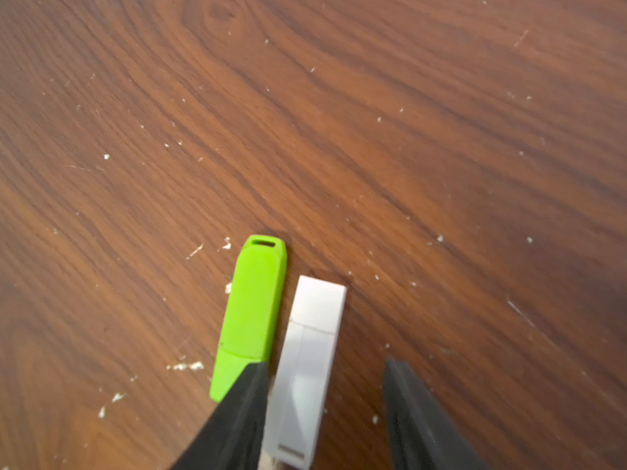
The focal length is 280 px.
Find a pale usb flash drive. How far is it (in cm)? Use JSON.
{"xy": [310, 344], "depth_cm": 10.0}
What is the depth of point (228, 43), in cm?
15.3
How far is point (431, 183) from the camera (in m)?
0.111
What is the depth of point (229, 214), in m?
0.125
